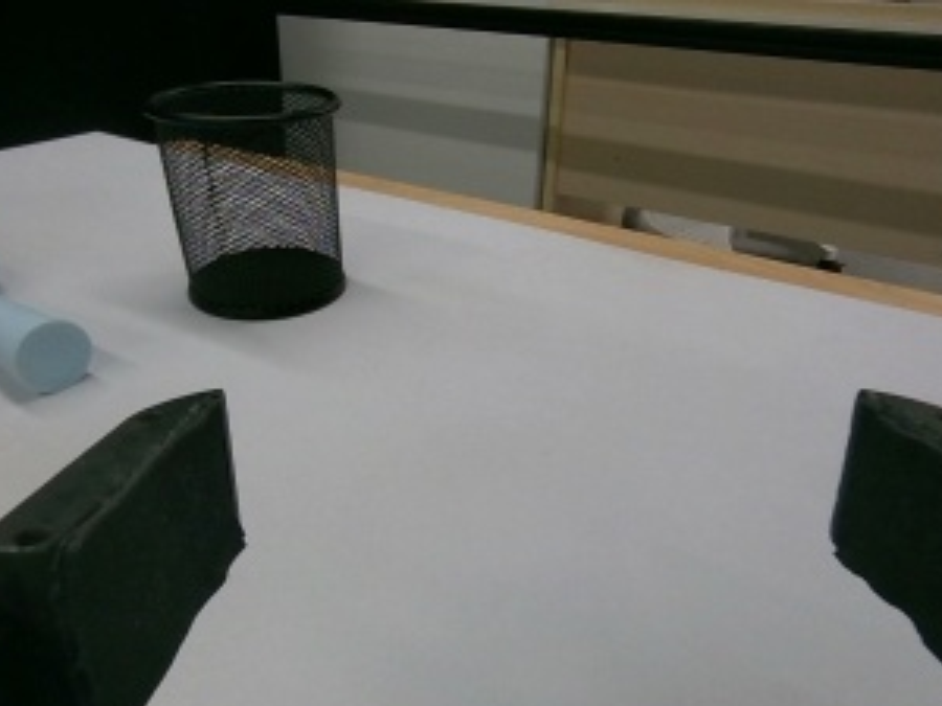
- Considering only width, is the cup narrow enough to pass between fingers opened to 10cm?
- Yes
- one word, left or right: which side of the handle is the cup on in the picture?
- Right
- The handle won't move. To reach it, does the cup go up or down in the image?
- Down
